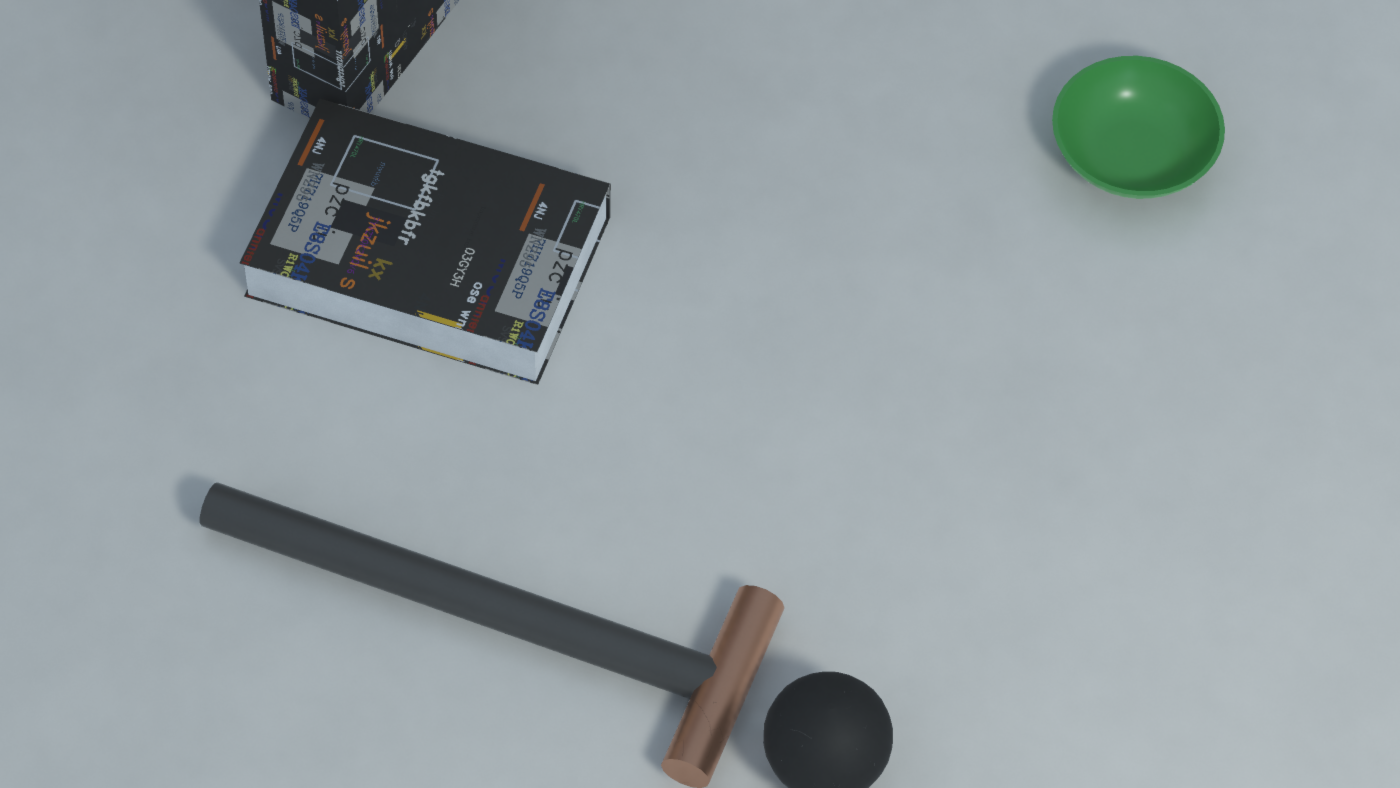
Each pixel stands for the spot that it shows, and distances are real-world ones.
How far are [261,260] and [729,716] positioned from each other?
1.229 feet

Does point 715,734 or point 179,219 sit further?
point 179,219

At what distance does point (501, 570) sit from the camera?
208.4cm

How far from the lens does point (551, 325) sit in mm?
2145

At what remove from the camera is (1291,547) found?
2101 mm

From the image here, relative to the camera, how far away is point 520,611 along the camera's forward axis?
6.702 feet

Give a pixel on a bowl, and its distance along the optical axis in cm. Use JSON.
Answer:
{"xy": [1138, 126], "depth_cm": 224.3}

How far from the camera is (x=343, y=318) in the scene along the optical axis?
2.160 metres

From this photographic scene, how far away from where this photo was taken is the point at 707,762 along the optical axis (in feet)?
6.565

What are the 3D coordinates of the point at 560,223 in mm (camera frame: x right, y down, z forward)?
(-77, -95, 2163)

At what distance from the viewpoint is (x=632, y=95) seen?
88.70 inches

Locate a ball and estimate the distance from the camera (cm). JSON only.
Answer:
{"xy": [828, 733], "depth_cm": 196.5}

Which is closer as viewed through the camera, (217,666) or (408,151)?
(217,666)

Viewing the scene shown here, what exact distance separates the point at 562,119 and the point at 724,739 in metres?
0.418

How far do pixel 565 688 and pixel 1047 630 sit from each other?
0.258m

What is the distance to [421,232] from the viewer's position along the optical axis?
2158 mm

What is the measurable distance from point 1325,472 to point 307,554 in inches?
21.82

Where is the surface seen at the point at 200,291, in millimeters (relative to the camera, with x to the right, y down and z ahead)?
(-279, -57, 2175)
